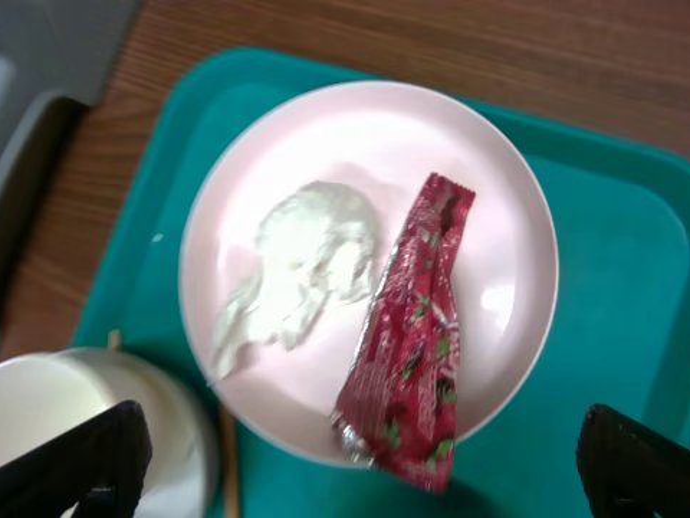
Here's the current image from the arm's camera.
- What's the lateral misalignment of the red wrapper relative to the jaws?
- I'd say 0.020 meters right.
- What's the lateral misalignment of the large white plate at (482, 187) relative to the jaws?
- I'd say 0.057 meters right.
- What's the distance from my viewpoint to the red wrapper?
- Approximately 0.210 meters.
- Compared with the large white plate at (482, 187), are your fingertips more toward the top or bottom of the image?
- The fingertips are closer to the bottom edge than the large white plate at (482, 187).
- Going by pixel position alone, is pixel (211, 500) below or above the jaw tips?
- Pixel (211, 500) appears below the jaw tips in the image.
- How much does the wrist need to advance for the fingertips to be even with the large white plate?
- Approximately 0.146 meters.
